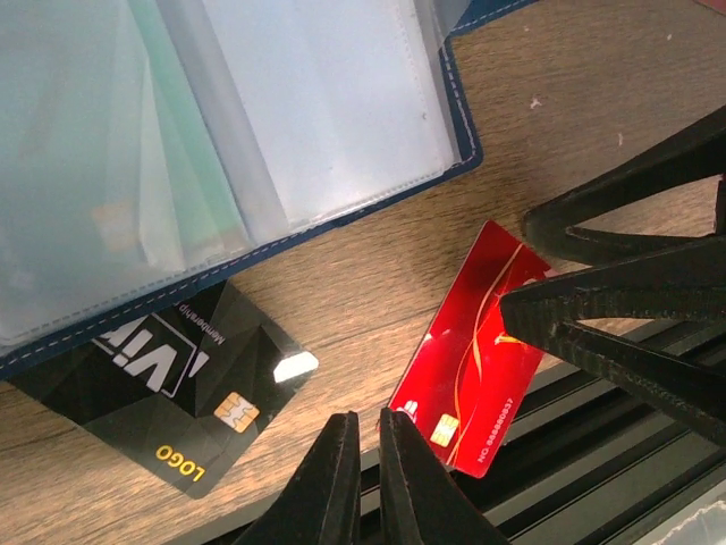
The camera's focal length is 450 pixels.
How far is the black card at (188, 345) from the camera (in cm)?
12.0
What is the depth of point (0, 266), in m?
0.094
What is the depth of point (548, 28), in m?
0.163
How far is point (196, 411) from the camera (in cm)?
12.7
